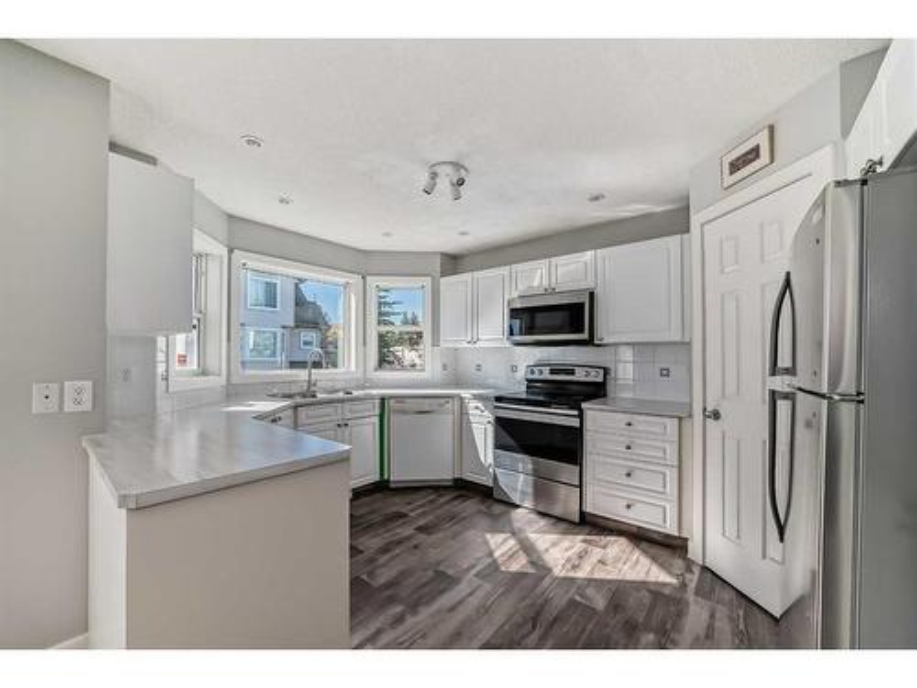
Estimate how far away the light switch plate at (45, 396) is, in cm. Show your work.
Opposite edges: (45, 382), (45, 413)
True span ≈ 11.6 cm
Span in the image = 413 − 382 = 31 px
Focal length ≈ 410 px
Depth = focal length × true span / span in the image = 410 × 11.6 / 31 = 153.4 cm
